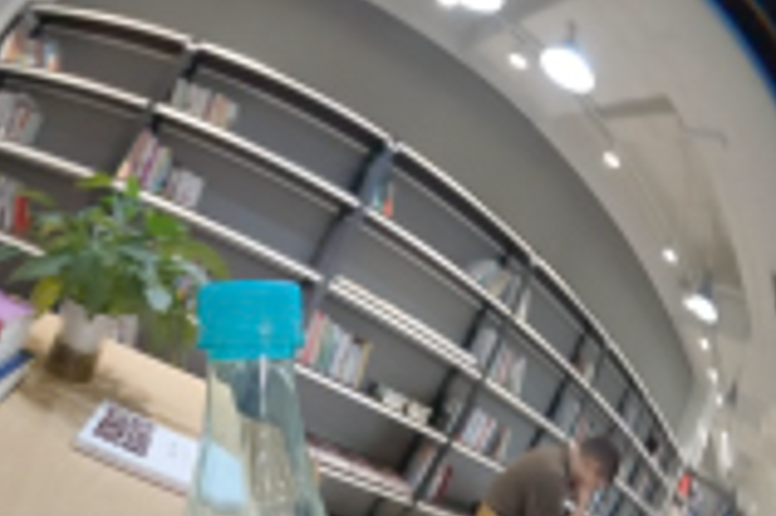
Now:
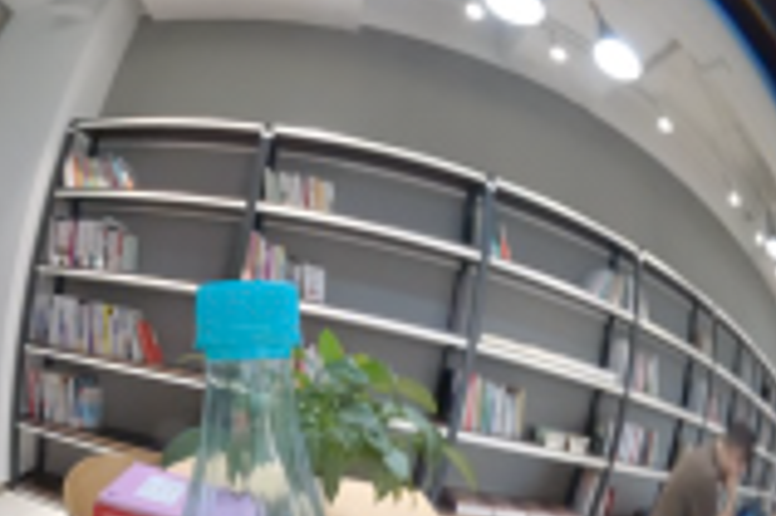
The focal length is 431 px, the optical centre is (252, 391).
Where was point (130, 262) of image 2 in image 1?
[28, 137]
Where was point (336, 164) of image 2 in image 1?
[248, 90]
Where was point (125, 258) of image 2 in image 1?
[25, 132]
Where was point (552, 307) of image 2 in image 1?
[424, 277]
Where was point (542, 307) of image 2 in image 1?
[413, 273]
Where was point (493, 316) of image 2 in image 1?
[358, 265]
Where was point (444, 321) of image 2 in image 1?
[308, 257]
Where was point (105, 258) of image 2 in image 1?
[8, 128]
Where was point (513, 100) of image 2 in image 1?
[455, 88]
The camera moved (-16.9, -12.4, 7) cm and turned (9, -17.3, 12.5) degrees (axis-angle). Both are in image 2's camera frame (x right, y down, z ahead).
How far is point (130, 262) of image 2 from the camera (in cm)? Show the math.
In image 1: (28, 137)
Lens distortion: too large to triangulate
Depth ≈ 207.2 cm
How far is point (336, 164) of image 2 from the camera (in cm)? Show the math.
In image 1: (248, 90)
Lens distortion: too large to triangulate
Depth ≈ 198.2 cm
